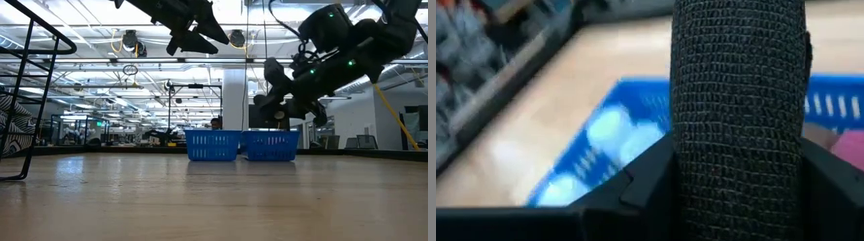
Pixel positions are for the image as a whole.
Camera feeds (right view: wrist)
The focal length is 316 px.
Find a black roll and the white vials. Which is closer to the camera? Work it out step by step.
Black roll: at (741, 87), depth ≈ 8.3 cm
White vials: at (612, 131), depth ≈ 23.0 cm
Depths: 8.3 < 23.0
Closer to the camera: black roll
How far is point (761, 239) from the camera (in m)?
0.077
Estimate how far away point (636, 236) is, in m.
0.054
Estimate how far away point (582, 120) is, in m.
0.383
